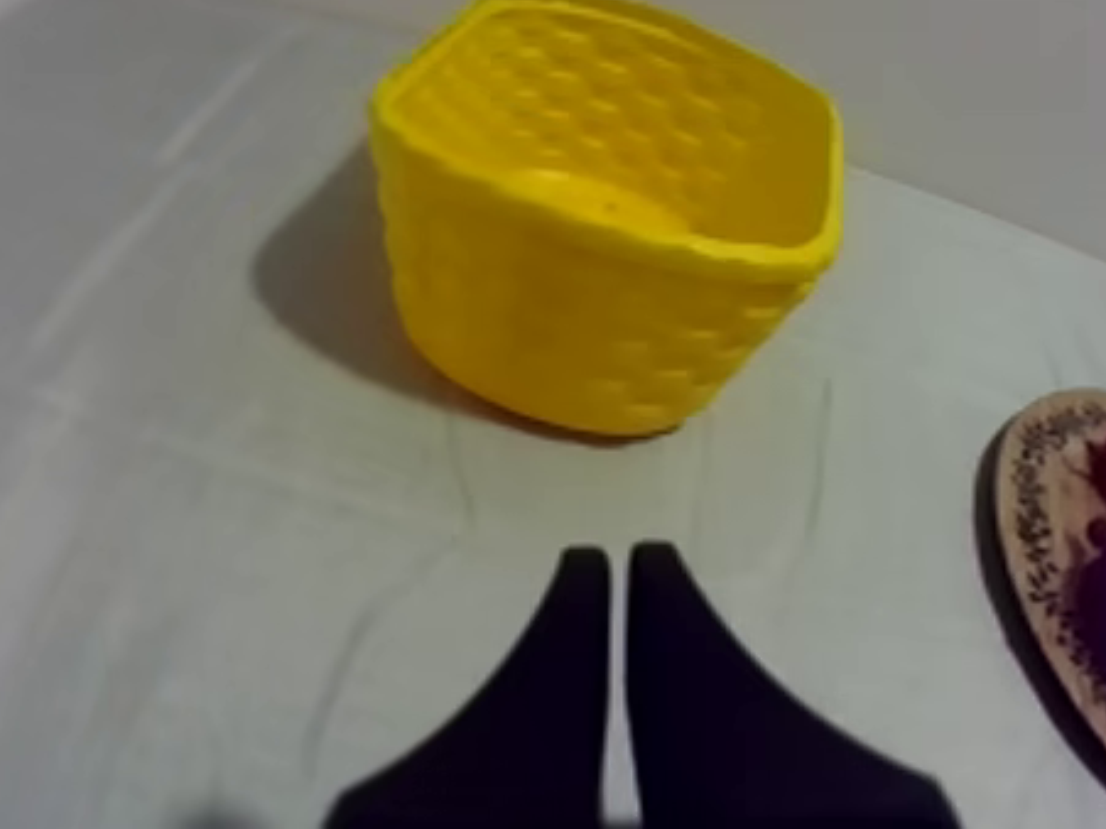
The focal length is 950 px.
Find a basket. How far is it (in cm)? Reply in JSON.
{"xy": [611, 155], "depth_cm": 54.0}
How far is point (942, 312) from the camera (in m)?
0.583
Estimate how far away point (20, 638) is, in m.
0.256
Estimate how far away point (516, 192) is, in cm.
31.7
